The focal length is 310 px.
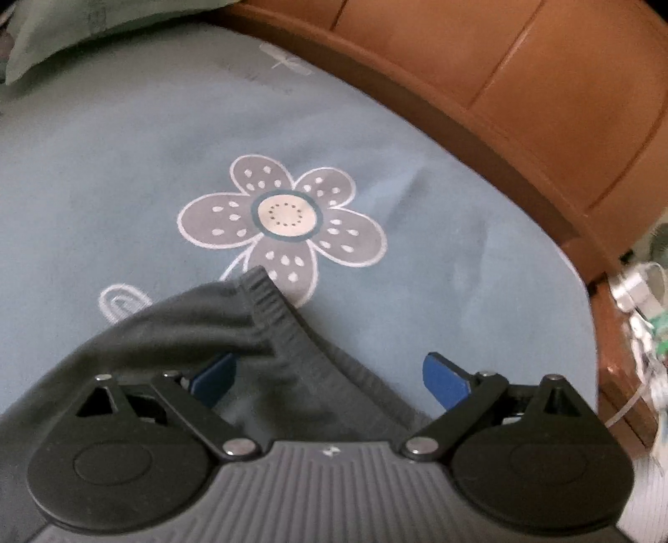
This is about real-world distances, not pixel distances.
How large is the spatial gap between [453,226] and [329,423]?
0.26m

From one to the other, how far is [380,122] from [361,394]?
374mm

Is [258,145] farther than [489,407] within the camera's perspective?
Yes

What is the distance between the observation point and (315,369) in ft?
0.55

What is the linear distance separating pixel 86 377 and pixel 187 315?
72mm

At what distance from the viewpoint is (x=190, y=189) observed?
22.4 cm

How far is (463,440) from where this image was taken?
0.205ft

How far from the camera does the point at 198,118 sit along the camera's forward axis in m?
0.27

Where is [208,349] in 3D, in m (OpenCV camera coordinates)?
(-0.067, 0.038, 0.158)

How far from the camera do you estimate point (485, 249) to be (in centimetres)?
32.5

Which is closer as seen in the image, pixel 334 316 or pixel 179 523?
pixel 179 523

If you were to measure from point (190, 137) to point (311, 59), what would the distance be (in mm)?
317

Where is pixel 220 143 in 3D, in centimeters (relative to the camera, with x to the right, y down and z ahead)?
(-10.5, -13.1, 26.4)

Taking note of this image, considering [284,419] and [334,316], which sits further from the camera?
[334,316]

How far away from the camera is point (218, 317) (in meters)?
0.17

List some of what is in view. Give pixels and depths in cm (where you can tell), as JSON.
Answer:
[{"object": "wooden headboard", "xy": [521, 96], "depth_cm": 33.1}, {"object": "grey-green pillow", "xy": [84, 29]}]

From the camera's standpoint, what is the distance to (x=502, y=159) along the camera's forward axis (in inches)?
15.68

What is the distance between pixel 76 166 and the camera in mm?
189
